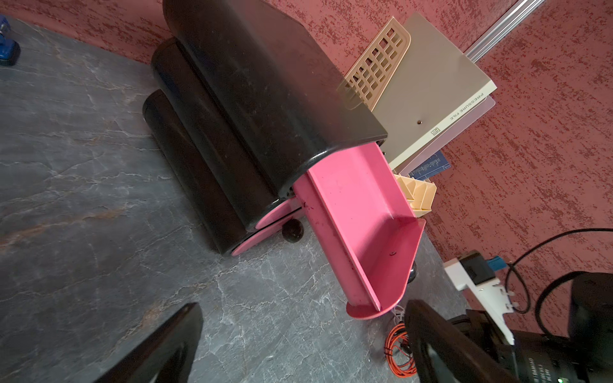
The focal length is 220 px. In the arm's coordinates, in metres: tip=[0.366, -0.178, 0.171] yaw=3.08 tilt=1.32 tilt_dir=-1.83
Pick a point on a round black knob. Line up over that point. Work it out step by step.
Round black knob: at (292, 230)
Going straight down, the gripper lands at: (195, 364)
Offset right in the picture ~ 0.069 m
Offset up in the picture ~ 0.135 m
Picture right, in the arm's axes = (cos(yaw), sin(yaw)) = (cos(3.08), sin(3.08)) = (-0.998, 0.062)
Picture up, in the arm's axes = (-sin(yaw), cos(yaw)) = (-0.062, -0.998)
Move = offset right * picture right + offset up * picture up = 0.069 * (-0.998, 0.062) + 0.135 * (-0.062, -0.998) = (-0.077, -0.130) m
Target = tip + move = (0.366, -0.178) + (-0.077, -0.130) = (0.289, -0.308) m
Length of the move = sqrt((-0.077)**2 + (-0.130)**2) = 0.151 m
Lined up to begin with (within 0.02 m)? 0.151 >= 0.02, so no
